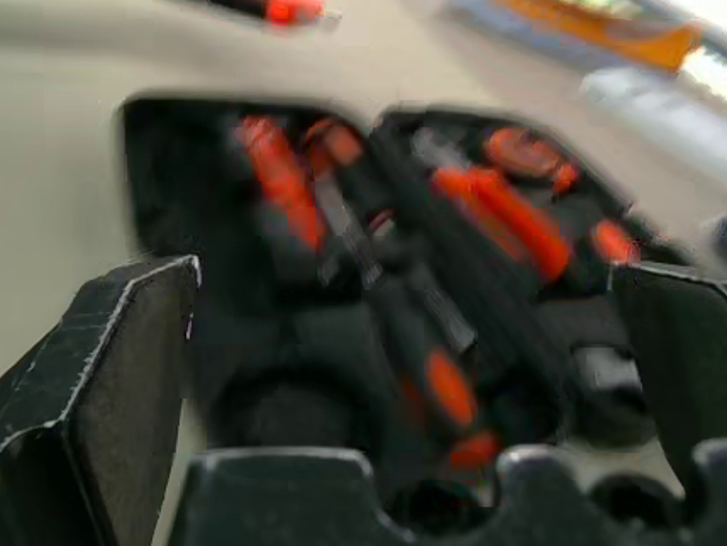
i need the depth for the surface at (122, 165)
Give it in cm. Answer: 29.9 cm
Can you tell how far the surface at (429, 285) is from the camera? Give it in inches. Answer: 12.0 in
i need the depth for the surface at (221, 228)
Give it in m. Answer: 0.309 m
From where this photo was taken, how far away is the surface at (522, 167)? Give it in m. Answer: 0.397 m
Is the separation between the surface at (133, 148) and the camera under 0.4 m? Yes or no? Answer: yes
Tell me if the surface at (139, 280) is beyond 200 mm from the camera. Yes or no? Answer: no
